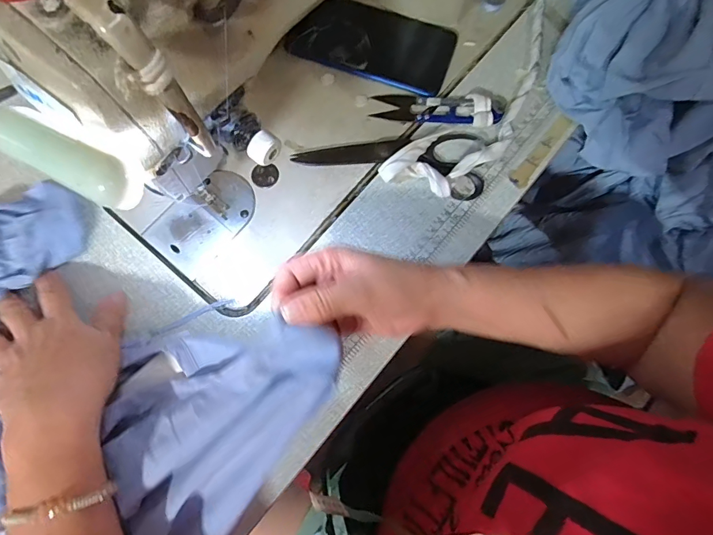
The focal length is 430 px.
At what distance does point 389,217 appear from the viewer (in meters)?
0.381

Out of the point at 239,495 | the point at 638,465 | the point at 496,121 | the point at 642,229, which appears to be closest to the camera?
the point at 638,465

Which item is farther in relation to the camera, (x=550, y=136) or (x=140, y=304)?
(x=550, y=136)

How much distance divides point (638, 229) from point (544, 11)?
0.244 meters

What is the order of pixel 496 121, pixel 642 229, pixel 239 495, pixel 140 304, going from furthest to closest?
pixel 642 229
pixel 496 121
pixel 140 304
pixel 239 495

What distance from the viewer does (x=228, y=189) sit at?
1.256 ft

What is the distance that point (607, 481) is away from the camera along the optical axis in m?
0.242

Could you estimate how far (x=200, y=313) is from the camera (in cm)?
35.8

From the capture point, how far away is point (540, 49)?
0.418m

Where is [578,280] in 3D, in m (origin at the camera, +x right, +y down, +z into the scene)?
(0.169, 0.010, 0.331)

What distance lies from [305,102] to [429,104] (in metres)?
0.116

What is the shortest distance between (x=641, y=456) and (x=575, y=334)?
9.7 centimetres

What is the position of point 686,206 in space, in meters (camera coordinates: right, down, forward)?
(0.308, -0.057, 0.409)

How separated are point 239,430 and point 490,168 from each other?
0.304 m

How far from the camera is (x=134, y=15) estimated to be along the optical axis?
0.172 m

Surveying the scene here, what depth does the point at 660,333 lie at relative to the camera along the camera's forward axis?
31.3 cm

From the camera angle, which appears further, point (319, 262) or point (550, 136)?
point (550, 136)

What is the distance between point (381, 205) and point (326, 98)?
4.64 inches

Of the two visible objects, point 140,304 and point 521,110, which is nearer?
point 140,304

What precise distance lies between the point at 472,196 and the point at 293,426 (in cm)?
24.7

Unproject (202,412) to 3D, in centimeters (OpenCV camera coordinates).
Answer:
(-10.3, 9.6, 28.3)

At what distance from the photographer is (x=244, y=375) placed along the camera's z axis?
0.914 feet

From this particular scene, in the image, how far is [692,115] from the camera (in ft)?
1.213
